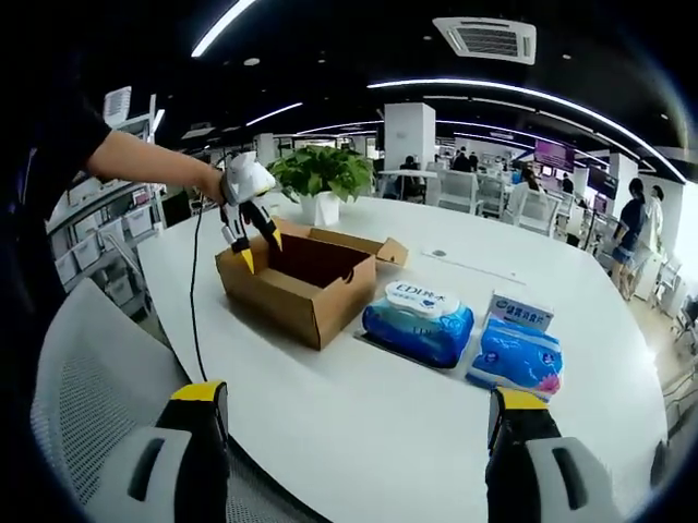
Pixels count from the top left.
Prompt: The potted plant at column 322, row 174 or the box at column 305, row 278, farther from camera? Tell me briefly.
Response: I'd go with the potted plant.

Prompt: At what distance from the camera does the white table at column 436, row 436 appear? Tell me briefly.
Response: Roughly 197mm.

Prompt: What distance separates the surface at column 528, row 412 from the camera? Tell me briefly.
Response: Approximately 66mm.

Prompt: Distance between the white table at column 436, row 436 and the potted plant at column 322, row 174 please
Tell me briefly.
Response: Estimated: 762mm.

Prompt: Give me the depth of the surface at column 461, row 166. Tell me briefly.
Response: Its depth is about 2221mm.

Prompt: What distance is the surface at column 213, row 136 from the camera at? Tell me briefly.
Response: About 4530mm from the camera.

